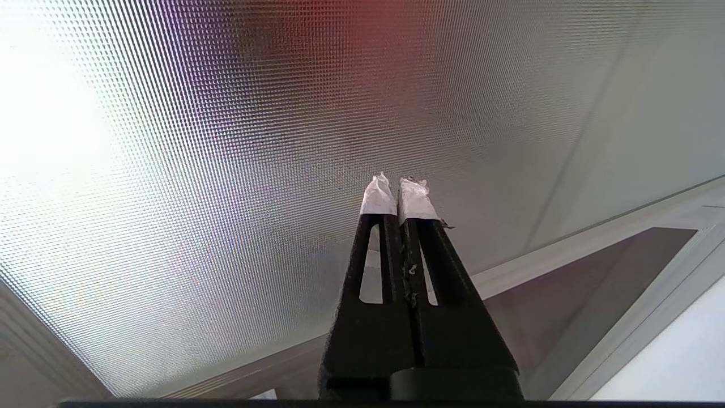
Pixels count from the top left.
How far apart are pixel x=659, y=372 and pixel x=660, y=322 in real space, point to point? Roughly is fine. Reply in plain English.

It comes to 7 cm.

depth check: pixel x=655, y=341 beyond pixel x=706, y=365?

yep

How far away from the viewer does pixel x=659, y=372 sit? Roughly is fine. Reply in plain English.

Looks like 51 cm.

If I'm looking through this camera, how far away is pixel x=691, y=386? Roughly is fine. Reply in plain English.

46 cm.

